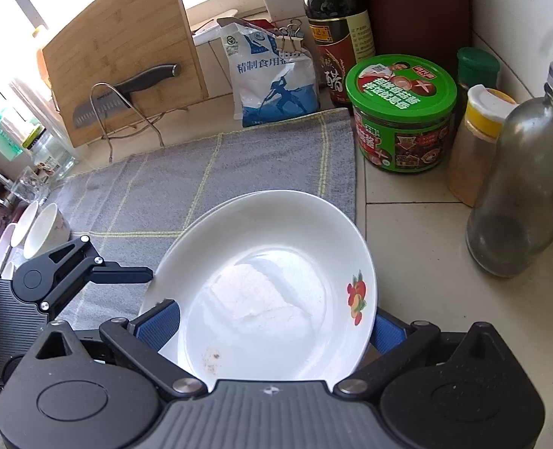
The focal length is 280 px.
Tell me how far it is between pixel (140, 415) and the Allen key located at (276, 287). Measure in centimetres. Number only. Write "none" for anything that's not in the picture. none
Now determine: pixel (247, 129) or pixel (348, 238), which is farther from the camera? pixel (247, 129)
